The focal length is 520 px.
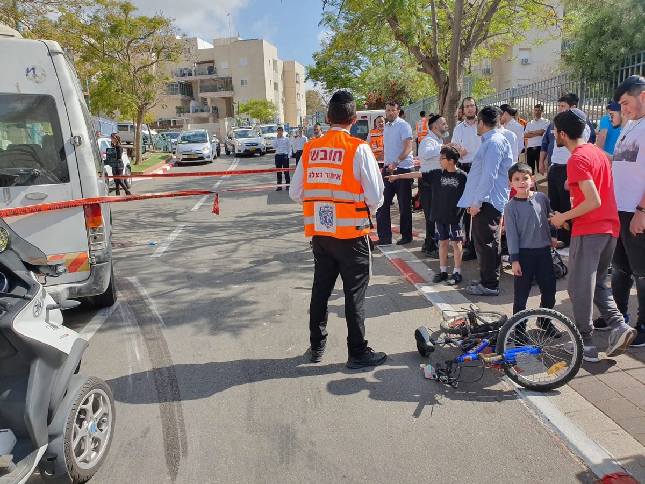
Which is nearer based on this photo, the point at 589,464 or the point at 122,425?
the point at 589,464

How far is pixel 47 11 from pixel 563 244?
1451 centimetres

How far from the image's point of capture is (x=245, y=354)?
4516 mm

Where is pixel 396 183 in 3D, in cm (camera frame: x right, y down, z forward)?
(114, -90, 798)

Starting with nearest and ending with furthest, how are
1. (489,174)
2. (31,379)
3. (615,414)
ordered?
(31,379), (615,414), (489,174)

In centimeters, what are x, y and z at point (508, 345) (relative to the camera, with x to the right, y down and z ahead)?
(136, 76, 379)

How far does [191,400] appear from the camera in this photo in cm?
378

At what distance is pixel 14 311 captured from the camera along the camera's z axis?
102 inches

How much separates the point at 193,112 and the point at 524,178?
77.7 metres

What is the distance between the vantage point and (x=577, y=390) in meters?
3.71

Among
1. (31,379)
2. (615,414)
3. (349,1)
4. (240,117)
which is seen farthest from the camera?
(240,117)

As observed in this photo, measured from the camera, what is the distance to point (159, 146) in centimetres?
4003

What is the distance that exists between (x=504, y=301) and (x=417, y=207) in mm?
5258

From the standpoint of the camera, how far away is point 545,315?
145 inches

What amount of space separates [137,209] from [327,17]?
7551 mm

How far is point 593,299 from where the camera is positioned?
4.12m

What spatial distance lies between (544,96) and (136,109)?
2037 cm

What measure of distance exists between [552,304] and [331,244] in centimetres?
198

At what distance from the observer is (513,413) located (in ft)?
11.4

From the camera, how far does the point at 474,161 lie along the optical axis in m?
5.70

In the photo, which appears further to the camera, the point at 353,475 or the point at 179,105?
the point at 179,105

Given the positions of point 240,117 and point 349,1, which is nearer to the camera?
point 349,1

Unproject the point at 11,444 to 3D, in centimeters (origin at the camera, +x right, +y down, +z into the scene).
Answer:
(-154, 100, 256)
